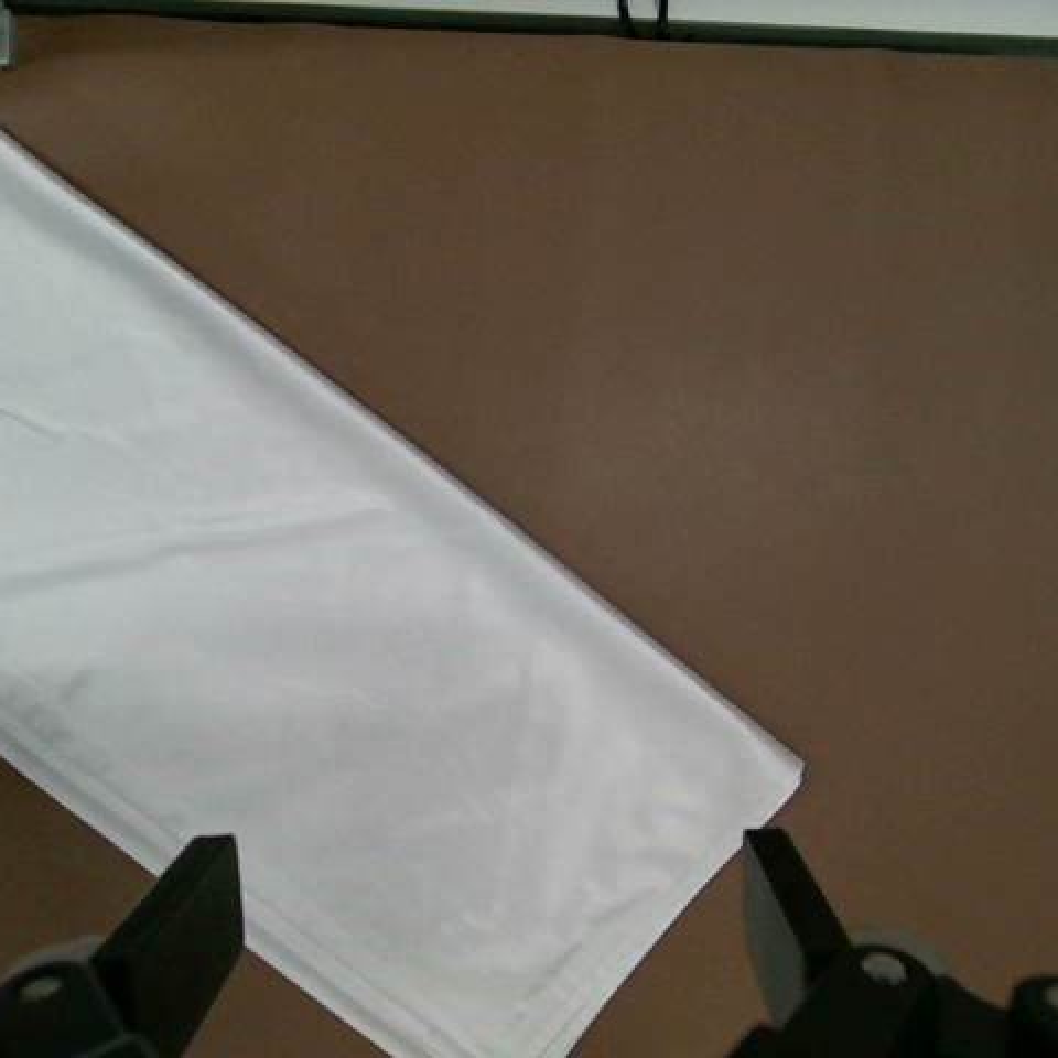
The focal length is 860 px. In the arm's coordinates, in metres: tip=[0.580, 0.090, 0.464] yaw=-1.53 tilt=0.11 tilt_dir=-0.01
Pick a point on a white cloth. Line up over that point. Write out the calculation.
White cloth: at (283, 662)
Where the gripper would land: (525, 634)
Offset right in the picture: about -0.140 m
Offset up in the picture: about -0.015 m
Picture right, in the arm's axes = (cos(yaw), sin(yaw)) = (cos(-1.53), sin(-1.53)) = (0.041, -0.999)
Picture up, in the arm's axes = (-sin(yaw), cos(yaw)) = (0.999, 0.041)
Move = offset right * picture right + offset up * picture up = -0.140 * (0.041, -0.999) + (-0.015) * (0.999, 0.041) = (-0.021, 0.139) m
New position = tip + move = (0.580, 0.090) + (-0.021, 0.139) = (0.559, 0.229) m
Distance to move = sqrt((-0.021)^2 + 0.139^2) = 0.141 m
Lined up before the move (within 0.02 m)? 0.141 >= 0.02, so no
